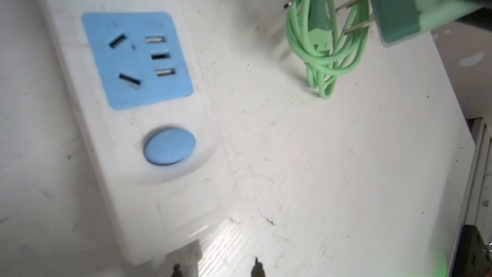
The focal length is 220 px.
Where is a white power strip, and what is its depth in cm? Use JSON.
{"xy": [144, 114], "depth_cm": 8.3}
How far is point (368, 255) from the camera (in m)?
0.186
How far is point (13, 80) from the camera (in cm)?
8.6
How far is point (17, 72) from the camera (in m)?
0.086
